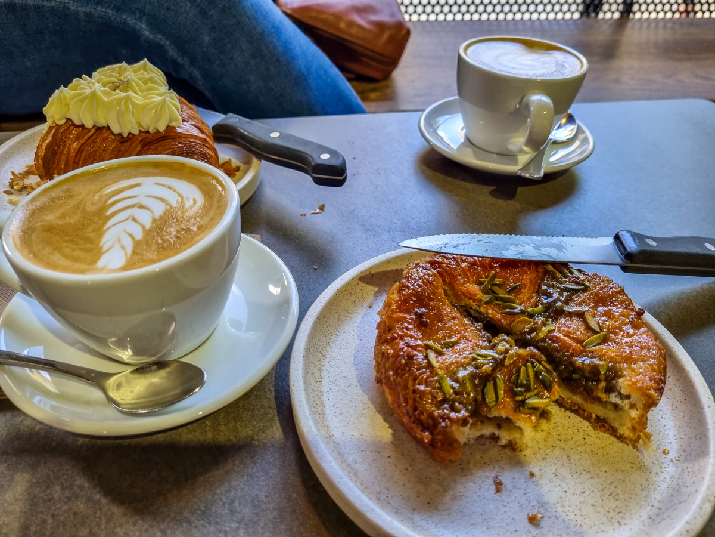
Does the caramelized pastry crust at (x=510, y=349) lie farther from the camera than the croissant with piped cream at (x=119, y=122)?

No

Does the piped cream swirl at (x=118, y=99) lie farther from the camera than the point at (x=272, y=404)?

Yes

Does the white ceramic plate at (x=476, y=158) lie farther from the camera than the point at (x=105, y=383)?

Yes

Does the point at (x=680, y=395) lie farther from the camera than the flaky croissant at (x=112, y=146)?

No

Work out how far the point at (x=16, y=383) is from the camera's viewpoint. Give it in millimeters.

Approximately 296 millimeters.

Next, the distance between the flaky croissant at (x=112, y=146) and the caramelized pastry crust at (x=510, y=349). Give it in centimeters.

About 28.0 centimeters apart.

